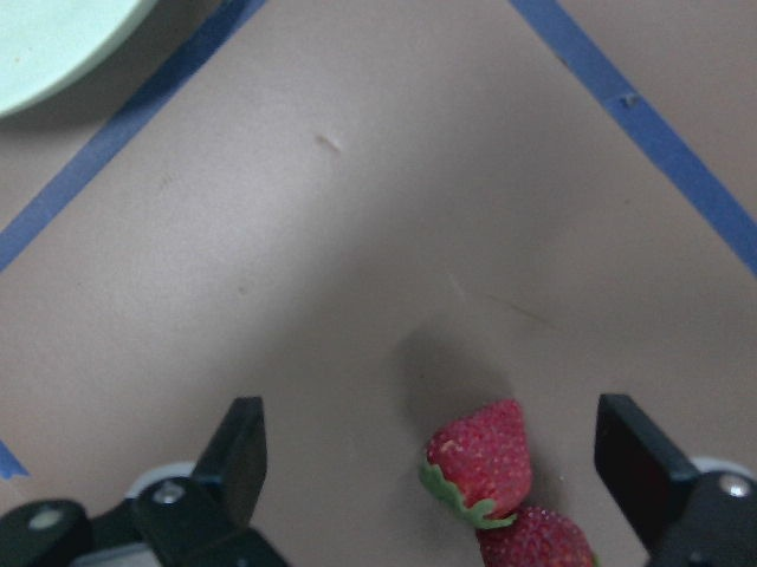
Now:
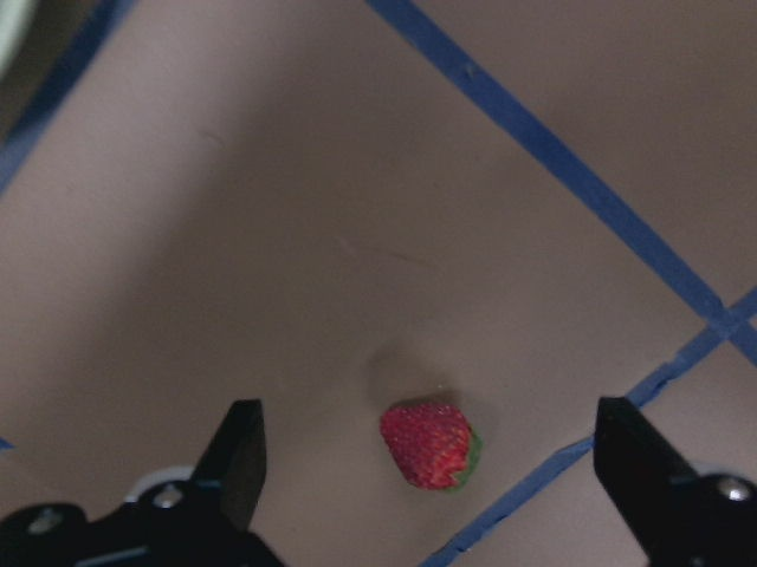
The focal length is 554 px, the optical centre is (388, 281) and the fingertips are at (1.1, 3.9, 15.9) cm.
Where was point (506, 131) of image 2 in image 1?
[665, 173]
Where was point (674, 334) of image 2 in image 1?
out of view
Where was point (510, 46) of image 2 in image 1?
[678, 79]
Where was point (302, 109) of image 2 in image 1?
[433, 121]
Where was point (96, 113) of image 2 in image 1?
[210, 103]
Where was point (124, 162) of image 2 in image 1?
[228, 159]
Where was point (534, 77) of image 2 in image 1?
[703, 116]
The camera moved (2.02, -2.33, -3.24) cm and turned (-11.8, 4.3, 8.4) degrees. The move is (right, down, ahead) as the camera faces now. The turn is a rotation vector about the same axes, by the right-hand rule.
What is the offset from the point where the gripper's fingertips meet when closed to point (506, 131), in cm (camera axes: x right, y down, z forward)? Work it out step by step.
In image 1: (665, 173)
Lens distortion: small
With the camera's turn undone = (665, 173) rotated by (11.8, -4.3, -8.4) degrees = (605, 15)
Shift in y = 15 − 131 = -116 px
Pixels from centre = 15 − 281 = -266 px
Depth = (focal length × move down − pixels from centre × move ahead) / shift = (554 × (-2.33) − (-266) × (-3.24)) / (-116) = (-1290.82 − 861.84) / (-116) = -2152.66 / (-116) = 18.6 cm
Right of the camera = (x − centre x) × depth / focal length = (506 − 388) × 18.6 / 554 = 4.0 cm
Down from the camera = (y − centre y) × depth / focal length = (131 − 281) × 18.6 / 554 = -5.0 cm
Offset = (right, down, depth) − fingertips = (4.0, -5.0, 18.6) − (1.1, 3.9, 15.9) = (2.9, -8.9, 2.7) cm
Would the fingertips close on that exact spot? no
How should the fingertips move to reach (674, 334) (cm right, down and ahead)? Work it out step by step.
In image 1: out of view, so can't triangulate
Estimated depth ≈ 20.7 cm
Right of the camera = (x − centre x) × depth / focal length = (674 − 388) × 20.7 / 554 = 10.7 cm
Down from the camera = (y − centre y) × depth / focal length = (334 − 281) × 20.7 / 554 = 2.0 cm
Offset = (right, down, depth) − fingertips = (10.7, 2.0, 20.7) − (1.1, 3.9, 15.9) = (9.6, -1.9, 4.8) cm
Would the fingertips close on that exact spot? no
